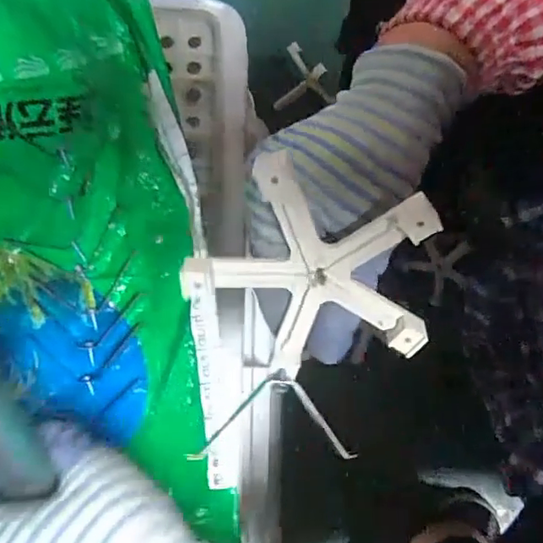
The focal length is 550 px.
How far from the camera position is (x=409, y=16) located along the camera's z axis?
0.847 feet

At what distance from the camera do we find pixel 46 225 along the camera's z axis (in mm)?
391

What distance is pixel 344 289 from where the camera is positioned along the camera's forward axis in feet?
0.798

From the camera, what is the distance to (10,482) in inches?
10.63

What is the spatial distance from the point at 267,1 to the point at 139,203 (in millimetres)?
791

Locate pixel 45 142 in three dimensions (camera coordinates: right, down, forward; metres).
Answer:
(-0.157, -0.091, 0.403)

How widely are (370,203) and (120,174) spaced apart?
20.7cm

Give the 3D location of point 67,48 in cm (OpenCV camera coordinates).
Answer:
(-13.9, -15.4, 39.4)

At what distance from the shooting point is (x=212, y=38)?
1.358ft

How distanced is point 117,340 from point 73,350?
0.094ft

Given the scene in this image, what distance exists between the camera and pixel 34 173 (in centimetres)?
39.9

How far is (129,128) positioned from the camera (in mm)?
381

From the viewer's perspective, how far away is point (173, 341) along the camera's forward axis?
36.3cm

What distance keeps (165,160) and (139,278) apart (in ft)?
0.262

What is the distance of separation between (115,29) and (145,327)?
197 mm

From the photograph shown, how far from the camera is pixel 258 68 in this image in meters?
1.149

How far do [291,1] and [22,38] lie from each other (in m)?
0.730

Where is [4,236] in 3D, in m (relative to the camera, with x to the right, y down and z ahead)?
(-0.178, -0.025, 0.391)
